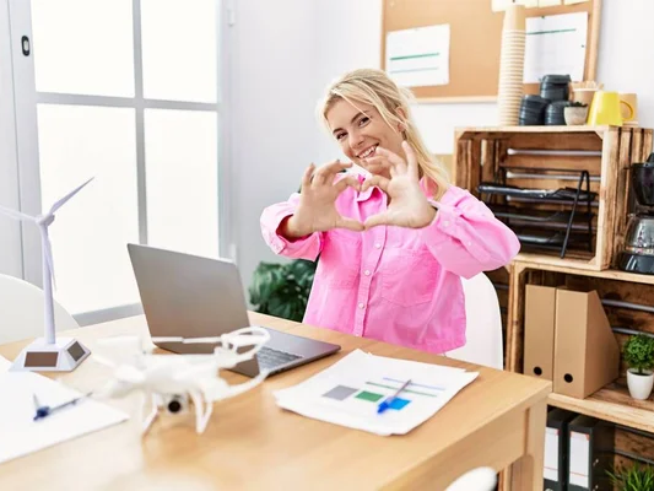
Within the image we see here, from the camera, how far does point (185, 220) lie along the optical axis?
2.86 m

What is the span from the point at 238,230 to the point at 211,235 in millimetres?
117

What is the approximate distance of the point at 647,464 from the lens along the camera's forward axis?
2293 millimetres

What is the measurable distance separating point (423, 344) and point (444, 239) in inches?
14.0

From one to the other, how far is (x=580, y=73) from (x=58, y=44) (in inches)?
68.6

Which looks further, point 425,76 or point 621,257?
point 425,76

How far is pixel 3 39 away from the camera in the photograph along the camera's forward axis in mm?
2203

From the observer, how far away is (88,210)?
8.31 feet

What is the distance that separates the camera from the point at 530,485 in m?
1.13

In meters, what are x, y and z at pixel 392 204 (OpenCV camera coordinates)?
(0.12, -0.07, 1.28)

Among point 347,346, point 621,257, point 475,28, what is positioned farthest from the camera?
point 475,28

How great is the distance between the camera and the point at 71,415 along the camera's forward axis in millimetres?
991

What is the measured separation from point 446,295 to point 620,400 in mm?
850

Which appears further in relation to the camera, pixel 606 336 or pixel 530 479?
pixel 606 336

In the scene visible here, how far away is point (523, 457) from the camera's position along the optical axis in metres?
1.12

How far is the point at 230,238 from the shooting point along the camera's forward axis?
3.00 metres

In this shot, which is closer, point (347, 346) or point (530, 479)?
point (530, 479)

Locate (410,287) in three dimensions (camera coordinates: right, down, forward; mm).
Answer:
(188, 95, 1587)

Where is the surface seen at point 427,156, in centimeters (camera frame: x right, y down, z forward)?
(23, -20, 158)

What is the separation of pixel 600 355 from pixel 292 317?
1.12 m

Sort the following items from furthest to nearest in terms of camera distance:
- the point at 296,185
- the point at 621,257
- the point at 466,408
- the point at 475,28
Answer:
the point at 296,185 → the point at 475,28 → the point at 621,257 → the point at 466,408

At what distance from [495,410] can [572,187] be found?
152 centimetres

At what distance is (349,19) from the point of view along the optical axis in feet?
9.88
